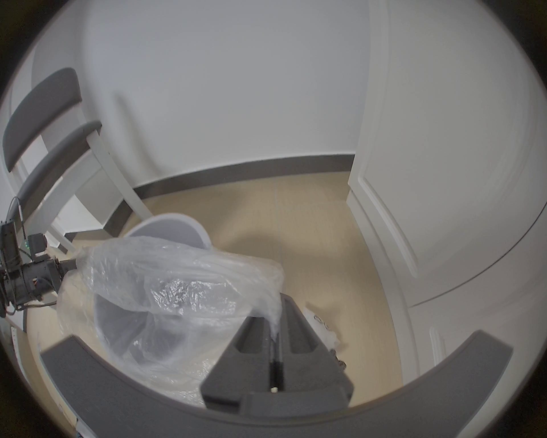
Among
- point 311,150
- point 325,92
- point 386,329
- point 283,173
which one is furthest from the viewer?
point 283,173

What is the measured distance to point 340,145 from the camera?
557mm

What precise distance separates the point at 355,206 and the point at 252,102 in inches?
19.75

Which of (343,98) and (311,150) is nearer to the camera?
(343,98)

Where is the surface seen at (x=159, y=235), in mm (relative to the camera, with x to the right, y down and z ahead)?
(-204, 29, 223)

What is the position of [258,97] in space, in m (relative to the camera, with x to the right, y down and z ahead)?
(-0.053, -0.416, 0.416)

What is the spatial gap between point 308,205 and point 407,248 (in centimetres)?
35.4

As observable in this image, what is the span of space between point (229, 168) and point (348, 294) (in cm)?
63.5

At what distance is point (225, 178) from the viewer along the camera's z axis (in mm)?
653

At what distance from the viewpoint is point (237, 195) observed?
0.61 metres

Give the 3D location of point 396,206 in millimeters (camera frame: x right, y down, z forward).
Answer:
(250, -25, 245)

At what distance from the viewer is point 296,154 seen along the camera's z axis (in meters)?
0.59

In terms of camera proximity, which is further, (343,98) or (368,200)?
(343,98)

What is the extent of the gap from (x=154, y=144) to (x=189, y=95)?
270 millimetres

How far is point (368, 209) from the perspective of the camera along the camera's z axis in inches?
13.92

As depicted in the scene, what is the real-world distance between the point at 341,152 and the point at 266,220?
44.8cm

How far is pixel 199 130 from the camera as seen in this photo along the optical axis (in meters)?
0.48

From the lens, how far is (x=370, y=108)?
25.6cm

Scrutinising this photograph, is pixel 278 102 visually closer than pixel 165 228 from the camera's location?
No

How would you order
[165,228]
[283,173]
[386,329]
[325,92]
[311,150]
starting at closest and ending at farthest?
1. [165,228]
2. [386,329]
3. [325,92]
4. [311,150]
5. [283,173]

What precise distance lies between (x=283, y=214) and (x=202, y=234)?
357mm

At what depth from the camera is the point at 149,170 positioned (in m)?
0.57

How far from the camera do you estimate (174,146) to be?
0.51 m
